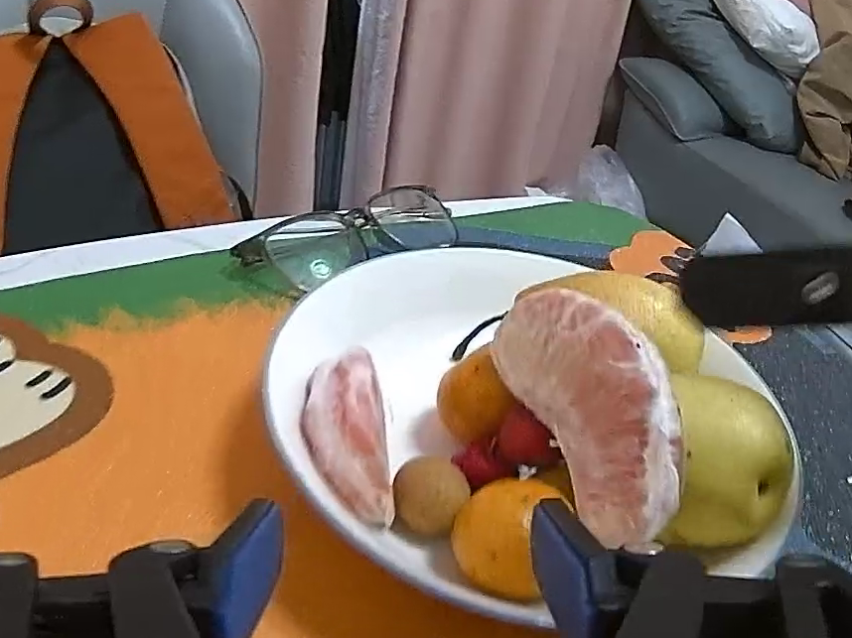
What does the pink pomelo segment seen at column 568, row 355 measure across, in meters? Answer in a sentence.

The width across the pink pomelo segment seen at column 568, row 355 works out to 0.040 m.

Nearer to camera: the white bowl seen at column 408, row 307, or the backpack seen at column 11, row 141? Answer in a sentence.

The white bowl seen at column 408, row 307 and the backpack seen at column 11, row 141 differ in depth, and the closer of them is the white bowl.

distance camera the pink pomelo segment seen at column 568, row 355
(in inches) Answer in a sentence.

The pink pomelo segment seen at column 568, row 355 lies at roughly 9.1 in from the camera.

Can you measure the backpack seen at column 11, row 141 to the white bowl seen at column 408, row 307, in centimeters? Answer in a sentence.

The distance separating the backpack seen at column 11, row 141 and the white bowl seen at column 408, row 307 is roughly 41.1 cm.

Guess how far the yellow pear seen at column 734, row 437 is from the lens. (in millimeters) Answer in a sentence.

Seen from the camera, the yellow pear seen at column 734, row 437 lies at a depth of 217 mm.

